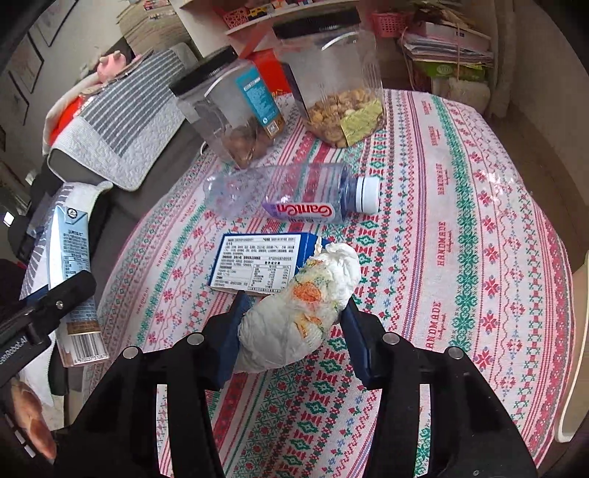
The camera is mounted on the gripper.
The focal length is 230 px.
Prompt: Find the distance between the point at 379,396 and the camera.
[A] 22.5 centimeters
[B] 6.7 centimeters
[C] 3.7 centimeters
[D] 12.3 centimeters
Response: D

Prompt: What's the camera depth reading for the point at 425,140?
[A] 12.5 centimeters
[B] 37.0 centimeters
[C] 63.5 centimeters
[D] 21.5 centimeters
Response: D

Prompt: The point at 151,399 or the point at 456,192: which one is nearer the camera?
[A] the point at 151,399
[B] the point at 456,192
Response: A

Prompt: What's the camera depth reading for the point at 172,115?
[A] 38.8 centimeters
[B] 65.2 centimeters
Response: B

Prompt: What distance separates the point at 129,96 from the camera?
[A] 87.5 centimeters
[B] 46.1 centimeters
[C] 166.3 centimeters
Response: B

